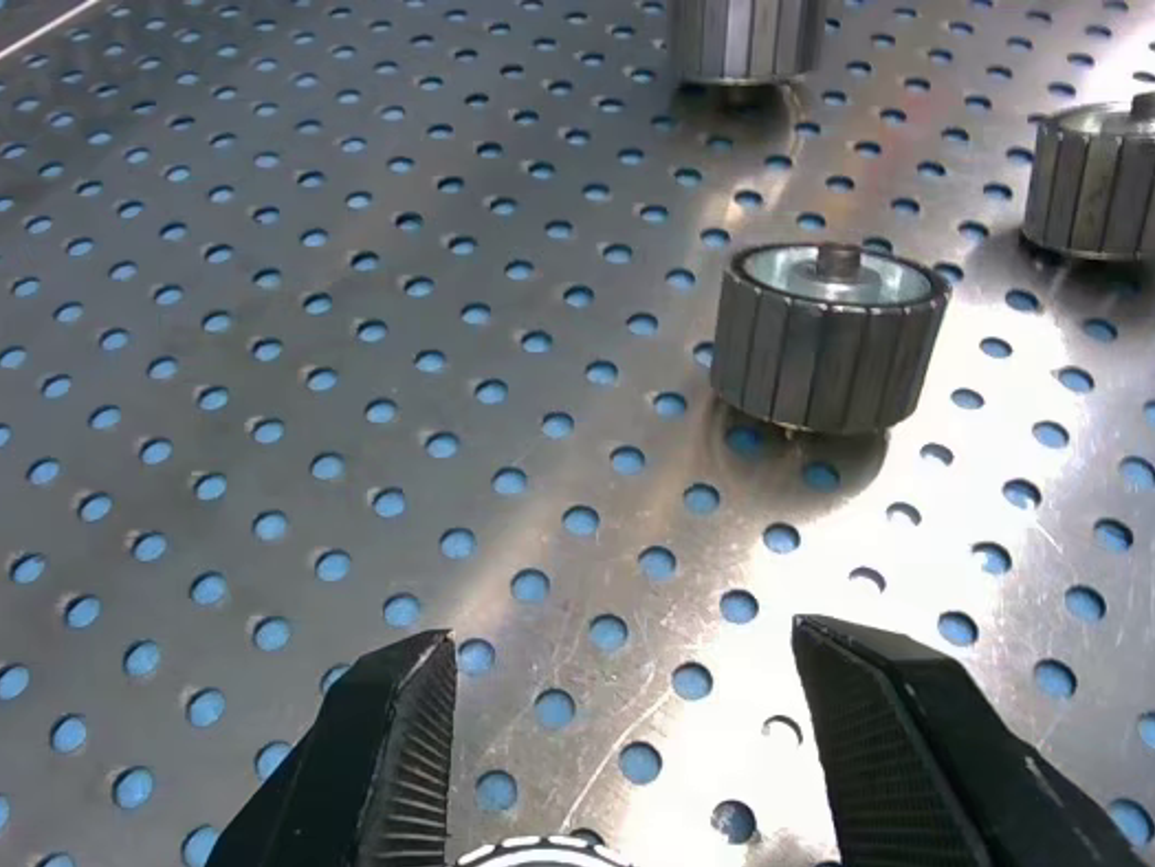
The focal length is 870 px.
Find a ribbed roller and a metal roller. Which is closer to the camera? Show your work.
Ribbed roller: at (727, 42), depth: about 20.2 cm
Metal roller: at (1138, 181), depth: about 15.8 cm
Depths: 15.8 < 20.2
Answer: metal roller
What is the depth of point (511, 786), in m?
0.125
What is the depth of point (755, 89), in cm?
21.8
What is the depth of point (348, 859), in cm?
6.4
